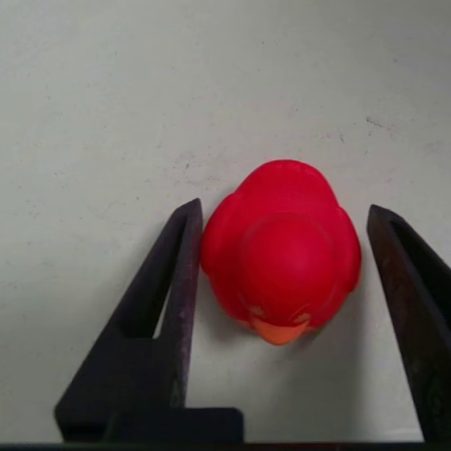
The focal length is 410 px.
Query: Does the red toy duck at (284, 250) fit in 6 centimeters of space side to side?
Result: Yes.
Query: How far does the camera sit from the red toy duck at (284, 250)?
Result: That's 10.0 centimeters.
